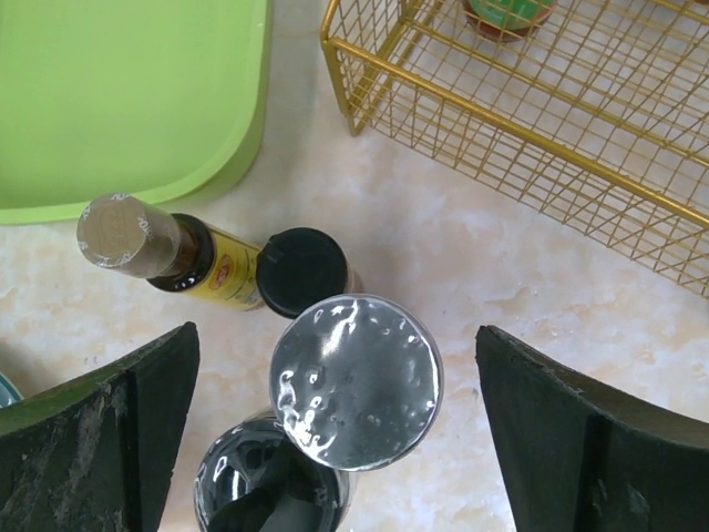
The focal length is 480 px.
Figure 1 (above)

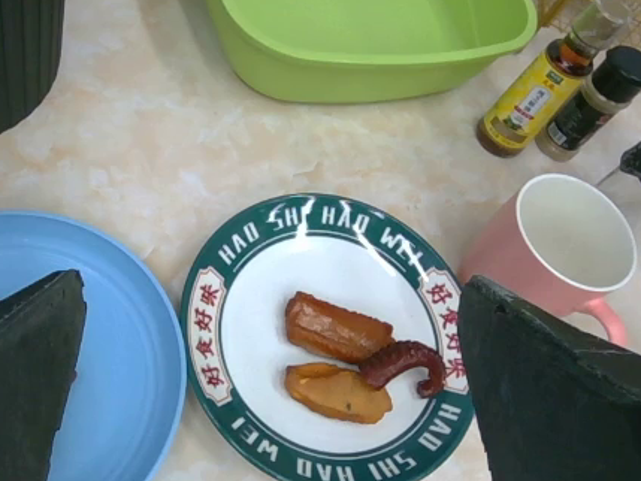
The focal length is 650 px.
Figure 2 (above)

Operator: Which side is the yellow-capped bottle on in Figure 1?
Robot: left
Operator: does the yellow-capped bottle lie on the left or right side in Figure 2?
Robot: right
